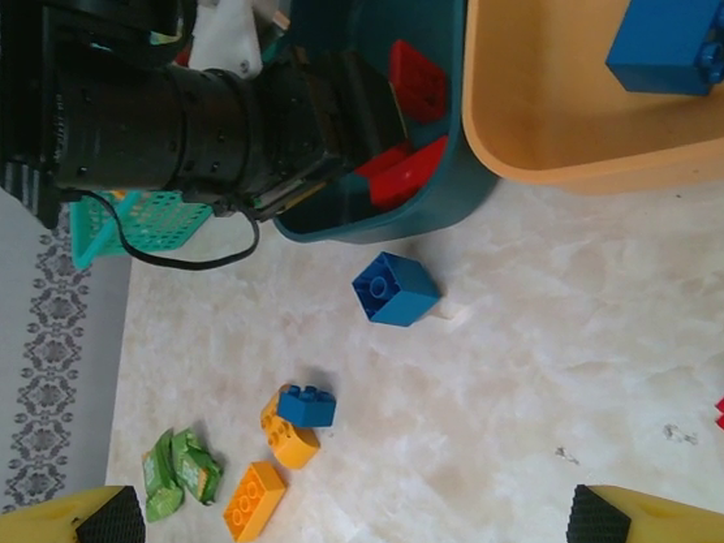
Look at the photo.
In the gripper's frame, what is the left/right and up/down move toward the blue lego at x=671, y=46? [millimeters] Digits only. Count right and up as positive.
[136, 83]
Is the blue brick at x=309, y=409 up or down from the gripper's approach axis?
down
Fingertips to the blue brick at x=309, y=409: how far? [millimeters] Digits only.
283
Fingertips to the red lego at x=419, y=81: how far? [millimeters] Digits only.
294
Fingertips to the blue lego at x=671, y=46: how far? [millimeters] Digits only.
238
